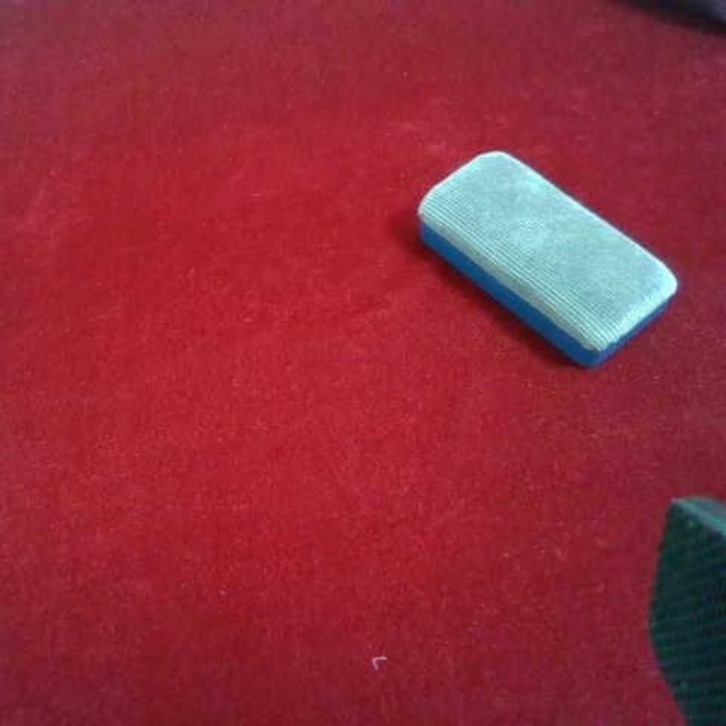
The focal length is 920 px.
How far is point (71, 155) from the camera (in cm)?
51.0
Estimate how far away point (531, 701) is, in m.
0.336
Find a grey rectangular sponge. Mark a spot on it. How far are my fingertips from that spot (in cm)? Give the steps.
Where the fingertips would meet: at (274, 579), depth ≈ 12.0 cm
Grey rectangular sponge: at (545, 257), depth ≈ 40.7 cm
Ahead = object depth − fingertip depth = 40.7 − 12.0 = 28.7 cm
Right of the fingertips ≈ 12.7 cm
Down from the fingertips ≈ -7.5 cm
Total distance = √(ahead² + right² + down²) = √(28.7² + 12.7² + (-7.5)²) = 32.3 cm
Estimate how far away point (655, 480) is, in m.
0.377
